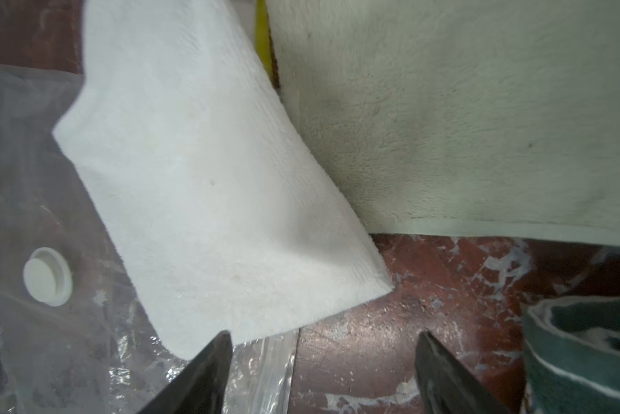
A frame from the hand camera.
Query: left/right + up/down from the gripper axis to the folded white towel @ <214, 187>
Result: left: 6.3 cm, then up: 3.9 cm
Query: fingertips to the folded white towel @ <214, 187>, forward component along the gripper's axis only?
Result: 5.9 cm
